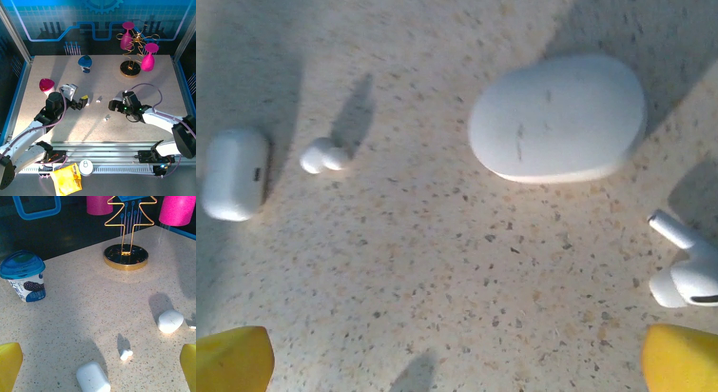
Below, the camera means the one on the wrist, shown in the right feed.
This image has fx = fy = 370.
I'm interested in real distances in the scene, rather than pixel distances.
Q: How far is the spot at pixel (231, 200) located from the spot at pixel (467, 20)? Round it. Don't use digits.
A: seventeen centimetres
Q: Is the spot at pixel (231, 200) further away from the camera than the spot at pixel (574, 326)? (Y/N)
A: Y
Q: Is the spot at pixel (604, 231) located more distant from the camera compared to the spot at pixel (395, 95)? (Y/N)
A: N
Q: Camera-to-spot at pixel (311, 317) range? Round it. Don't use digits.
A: twenty centimetres
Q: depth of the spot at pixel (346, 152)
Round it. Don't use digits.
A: twenty centimetres
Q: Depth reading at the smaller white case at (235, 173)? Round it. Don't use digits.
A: twenty-two centimetres
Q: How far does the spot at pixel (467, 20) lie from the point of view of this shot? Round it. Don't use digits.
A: eighteen centimetres
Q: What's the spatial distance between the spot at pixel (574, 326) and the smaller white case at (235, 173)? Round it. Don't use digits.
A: twenty centimetres
